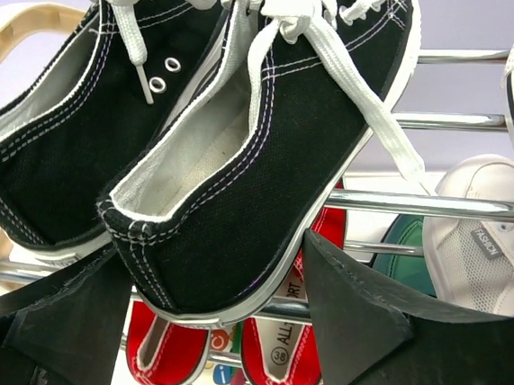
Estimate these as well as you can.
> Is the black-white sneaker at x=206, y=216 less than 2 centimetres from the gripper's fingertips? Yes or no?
No
